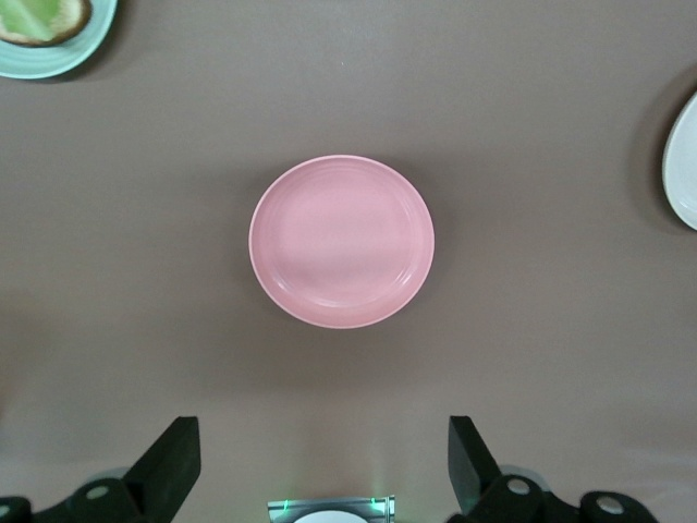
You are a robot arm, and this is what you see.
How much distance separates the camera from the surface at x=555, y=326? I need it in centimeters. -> around 53.3 centimeters
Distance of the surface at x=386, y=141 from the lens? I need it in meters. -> around 0.437 meters
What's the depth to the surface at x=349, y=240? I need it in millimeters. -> around 474 millimeters
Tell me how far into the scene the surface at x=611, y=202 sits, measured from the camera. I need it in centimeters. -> around 47.2 centimeters
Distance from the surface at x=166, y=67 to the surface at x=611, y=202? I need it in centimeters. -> around 49.0 centimeters
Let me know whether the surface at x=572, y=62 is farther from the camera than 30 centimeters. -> yes
